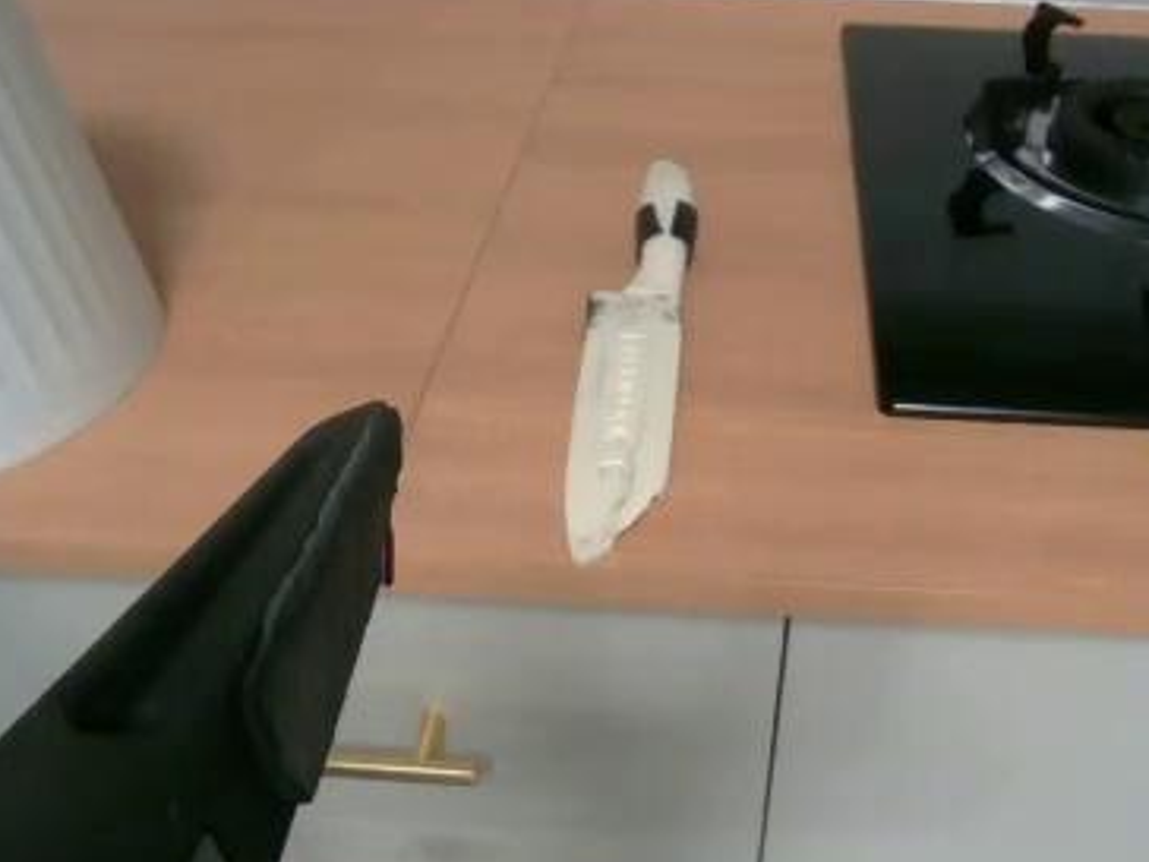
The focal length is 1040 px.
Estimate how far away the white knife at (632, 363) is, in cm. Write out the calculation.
Actual size ~ 3.9 cm
Opposite edges: (581, 358), (681, 369)
Apparent size = sqrt((681 - 581)**2 + (369 - 358)**2) = 101 px
Depth = focal length * actual size / apparent size = 1040 * 3.9 / 101 = 40.2 cm
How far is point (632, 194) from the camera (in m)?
0.498
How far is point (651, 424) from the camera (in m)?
0.385
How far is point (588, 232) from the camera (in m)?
0.474
